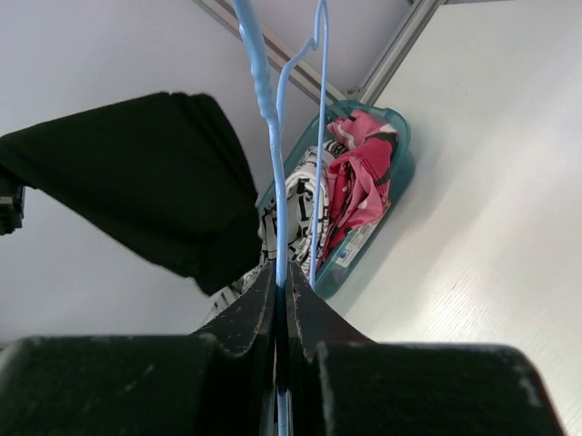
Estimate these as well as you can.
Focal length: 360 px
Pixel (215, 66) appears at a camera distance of 607 millimeters.
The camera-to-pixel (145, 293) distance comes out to 744 millimeters.
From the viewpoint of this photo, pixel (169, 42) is 566 millimeters away.
